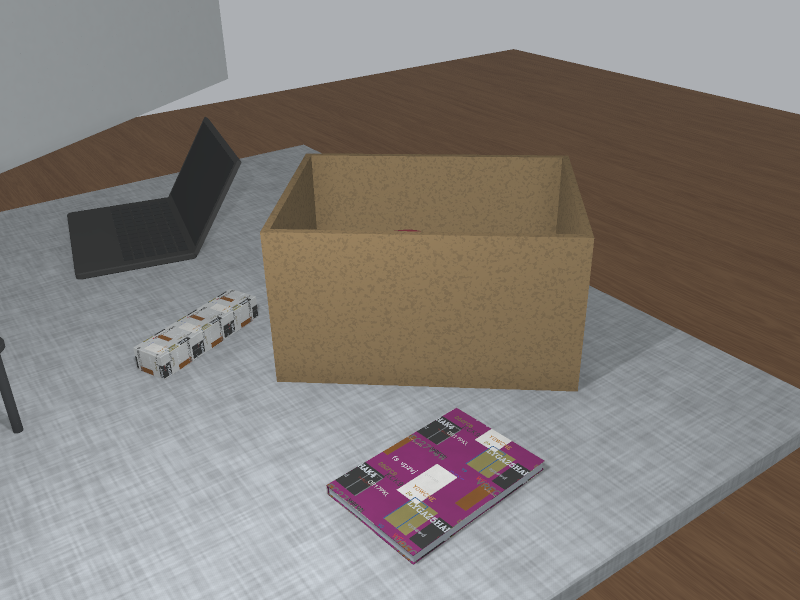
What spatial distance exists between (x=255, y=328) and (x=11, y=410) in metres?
0.35

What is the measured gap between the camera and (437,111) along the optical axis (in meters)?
5.28

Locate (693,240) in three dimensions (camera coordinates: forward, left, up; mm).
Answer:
(3425, -1266, 257)

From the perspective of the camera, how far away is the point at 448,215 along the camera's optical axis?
1.25 metres

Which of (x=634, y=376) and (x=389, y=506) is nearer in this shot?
(x=389, y=506)

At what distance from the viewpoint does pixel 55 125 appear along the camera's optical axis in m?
4.67

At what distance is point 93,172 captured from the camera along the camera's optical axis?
14.248ft

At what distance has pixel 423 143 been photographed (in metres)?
4.68

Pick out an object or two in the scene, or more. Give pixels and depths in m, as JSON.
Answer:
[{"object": "laptop", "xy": [157, 219], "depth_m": 1.542}, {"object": "book", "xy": [434, 483], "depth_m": 0.871}]

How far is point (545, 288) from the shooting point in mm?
970

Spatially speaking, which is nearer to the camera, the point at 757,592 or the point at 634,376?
the point at 634,376

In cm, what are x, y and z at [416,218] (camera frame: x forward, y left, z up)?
(125.4, -2.6, 12.9)

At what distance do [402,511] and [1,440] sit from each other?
512 mm

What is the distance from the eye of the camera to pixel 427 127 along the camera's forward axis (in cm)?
496.4

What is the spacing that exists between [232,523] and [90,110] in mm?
4637

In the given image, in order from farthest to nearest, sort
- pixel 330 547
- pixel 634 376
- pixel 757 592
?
pixel 757 592, pixel 634 376, pixel 330 547

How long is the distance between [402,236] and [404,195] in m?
0.30

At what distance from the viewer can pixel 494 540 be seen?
2.669 ft
